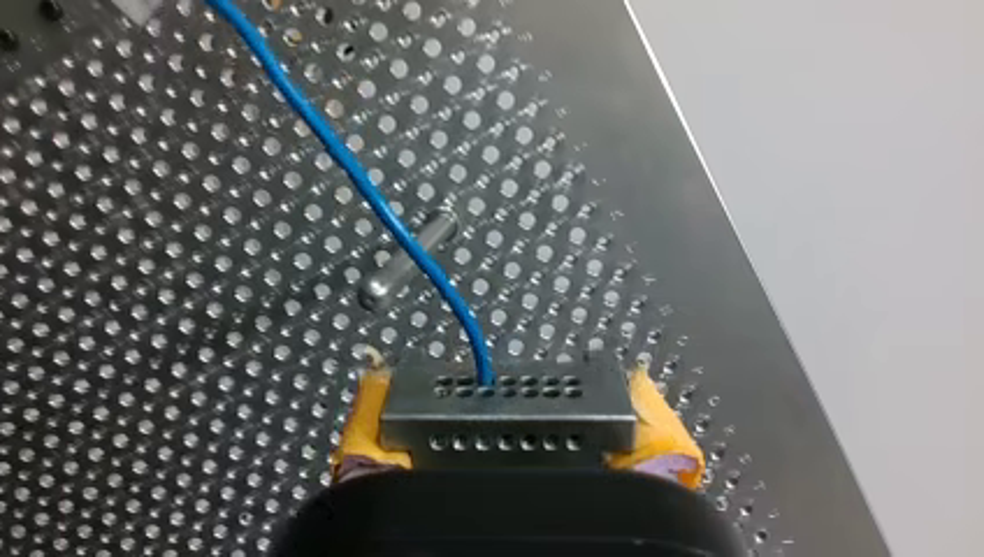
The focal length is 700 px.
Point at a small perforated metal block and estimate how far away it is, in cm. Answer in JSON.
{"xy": [551, 418], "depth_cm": 10.7}
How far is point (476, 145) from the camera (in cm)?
36.4
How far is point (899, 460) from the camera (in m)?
0.40
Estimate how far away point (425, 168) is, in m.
0.37
